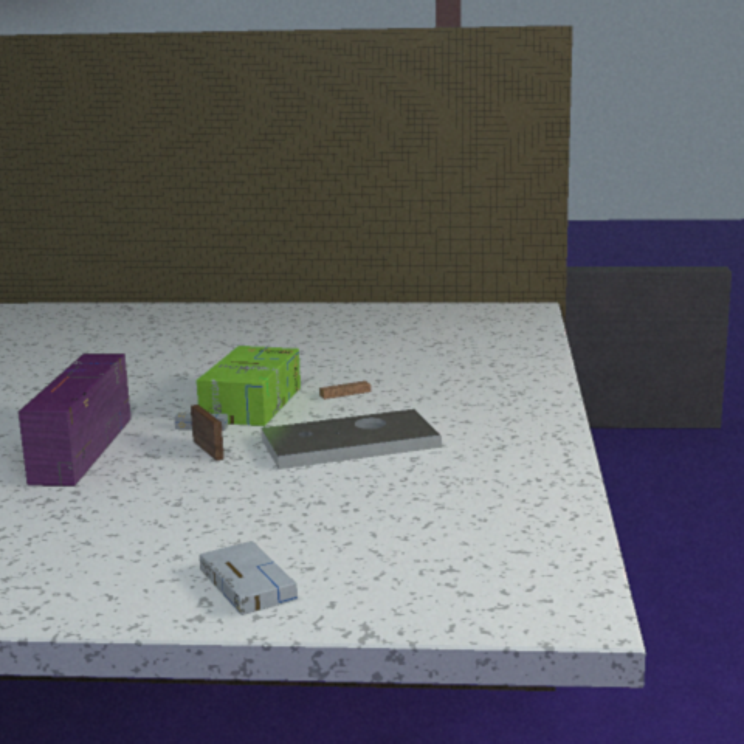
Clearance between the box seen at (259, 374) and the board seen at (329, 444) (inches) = 1.4
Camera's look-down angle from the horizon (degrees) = 18
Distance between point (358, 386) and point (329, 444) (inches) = 7.2
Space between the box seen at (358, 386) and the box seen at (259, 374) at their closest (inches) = 1.1
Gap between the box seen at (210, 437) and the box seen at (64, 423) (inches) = 3.1
